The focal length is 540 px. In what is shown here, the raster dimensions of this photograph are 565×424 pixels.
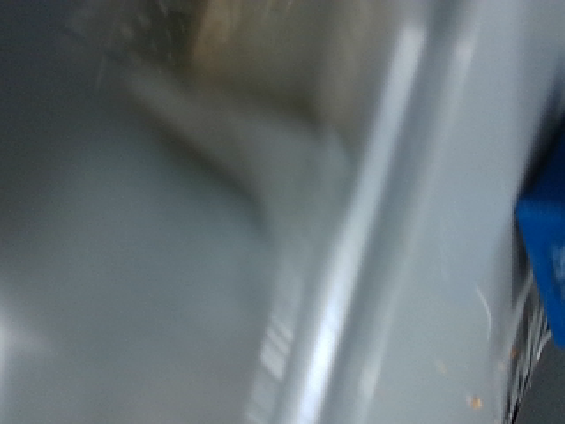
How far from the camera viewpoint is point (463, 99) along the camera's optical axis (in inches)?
2.59

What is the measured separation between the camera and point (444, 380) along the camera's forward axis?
0.308 ft

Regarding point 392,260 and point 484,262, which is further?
point 484,262

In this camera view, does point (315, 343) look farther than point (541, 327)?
No

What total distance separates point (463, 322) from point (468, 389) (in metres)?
0.024

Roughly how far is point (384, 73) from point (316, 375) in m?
0.034

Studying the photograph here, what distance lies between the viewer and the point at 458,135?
0.068 m

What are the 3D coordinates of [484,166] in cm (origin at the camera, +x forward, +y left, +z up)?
(7.9, -2.8, 0.6)

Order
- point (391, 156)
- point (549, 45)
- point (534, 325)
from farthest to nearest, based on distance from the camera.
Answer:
point (534, 325) → point (549, 45) → point (391, 156)

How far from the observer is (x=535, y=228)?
0.100 m

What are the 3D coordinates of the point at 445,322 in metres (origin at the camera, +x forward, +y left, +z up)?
(0.086, -0.024, -0.018)

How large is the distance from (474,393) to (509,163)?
0.052 meters

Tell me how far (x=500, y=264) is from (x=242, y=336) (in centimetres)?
6.3

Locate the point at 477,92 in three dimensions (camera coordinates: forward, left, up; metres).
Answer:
(0.069, -0.024, 0.015)

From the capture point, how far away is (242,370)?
2.29 inches

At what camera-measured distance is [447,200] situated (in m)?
0.071

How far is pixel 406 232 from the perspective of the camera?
0.064 meters

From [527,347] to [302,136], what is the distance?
117 millimetres

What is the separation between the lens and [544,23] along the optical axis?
8.4 centimetres

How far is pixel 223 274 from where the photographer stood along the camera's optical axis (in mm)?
66

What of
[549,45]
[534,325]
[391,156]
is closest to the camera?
[391,156]

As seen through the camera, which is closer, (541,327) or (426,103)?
(426,103)
